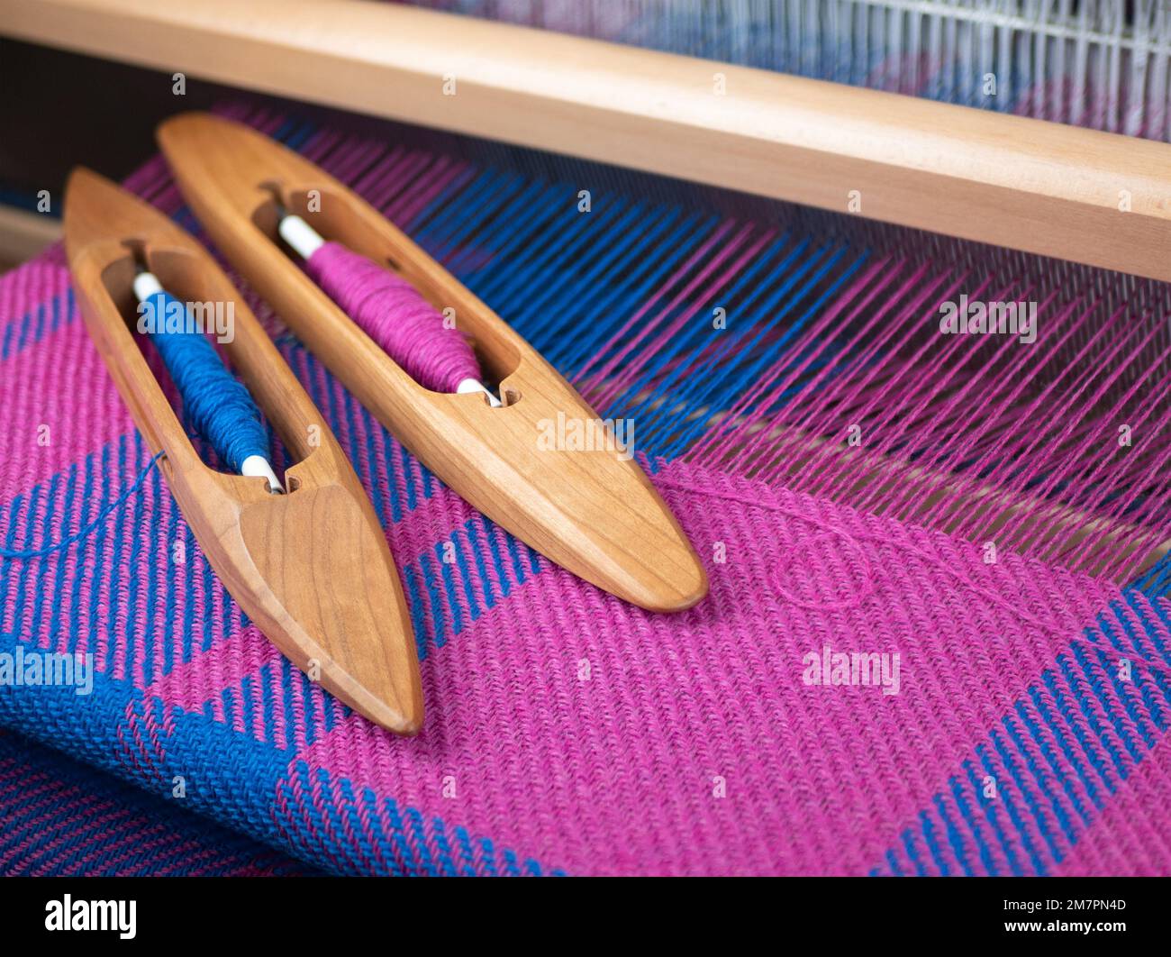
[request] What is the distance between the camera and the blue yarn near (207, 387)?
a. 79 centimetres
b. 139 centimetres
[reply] a. 79 centimetres
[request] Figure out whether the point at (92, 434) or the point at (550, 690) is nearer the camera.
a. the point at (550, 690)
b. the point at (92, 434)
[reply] a. the point at (550, 690)
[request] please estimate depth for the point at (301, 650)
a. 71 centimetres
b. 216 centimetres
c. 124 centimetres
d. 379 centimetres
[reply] a. 71 centimetres
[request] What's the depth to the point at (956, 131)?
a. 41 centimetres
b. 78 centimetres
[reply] b. 78 centimetres
